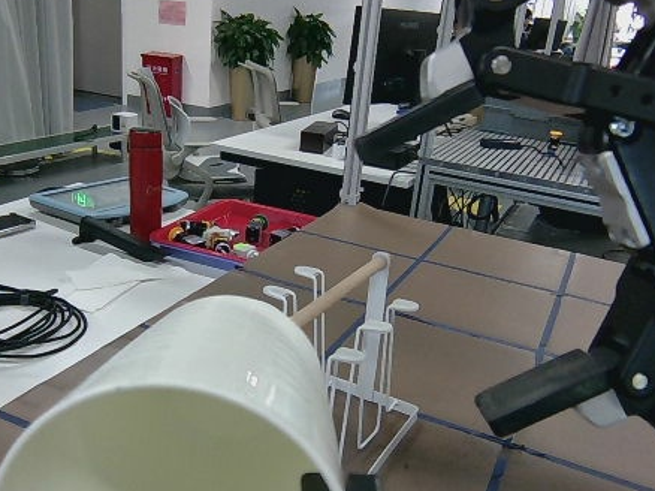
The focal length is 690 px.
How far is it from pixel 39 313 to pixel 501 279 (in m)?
0.747

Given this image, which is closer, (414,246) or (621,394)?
(621,394)

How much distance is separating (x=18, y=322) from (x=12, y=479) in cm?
92.9

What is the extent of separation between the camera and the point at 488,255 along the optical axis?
4.215 feet

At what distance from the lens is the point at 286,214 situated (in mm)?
1529

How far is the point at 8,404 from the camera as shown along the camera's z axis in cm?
69.3

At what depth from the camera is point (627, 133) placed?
184 millimetres

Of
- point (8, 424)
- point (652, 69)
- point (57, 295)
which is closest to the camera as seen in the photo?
point (652, 69)

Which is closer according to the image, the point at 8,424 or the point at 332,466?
the point at 332,466

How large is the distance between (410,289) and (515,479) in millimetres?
450

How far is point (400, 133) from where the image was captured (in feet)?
0.627

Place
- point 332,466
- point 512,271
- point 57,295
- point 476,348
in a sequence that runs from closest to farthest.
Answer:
point 332,466
point 476,348
point 57,295
point 512,271

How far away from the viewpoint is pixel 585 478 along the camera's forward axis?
0.692m

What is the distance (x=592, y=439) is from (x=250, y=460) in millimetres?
661

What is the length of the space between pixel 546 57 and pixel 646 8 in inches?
1.35

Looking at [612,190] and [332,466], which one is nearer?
[332,466]

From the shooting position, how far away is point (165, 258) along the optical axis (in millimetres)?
1286

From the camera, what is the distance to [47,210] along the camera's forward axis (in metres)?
1.449

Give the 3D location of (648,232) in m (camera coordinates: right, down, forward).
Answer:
(0.087, -0.003, 0.191)

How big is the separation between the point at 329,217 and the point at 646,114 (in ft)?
3.979

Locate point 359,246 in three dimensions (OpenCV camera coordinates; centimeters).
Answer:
(5.8, 0.2, 125.6)

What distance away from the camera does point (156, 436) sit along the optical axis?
196mm

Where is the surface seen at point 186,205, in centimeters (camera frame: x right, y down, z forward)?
(-32.2, -9.0, 156.6)
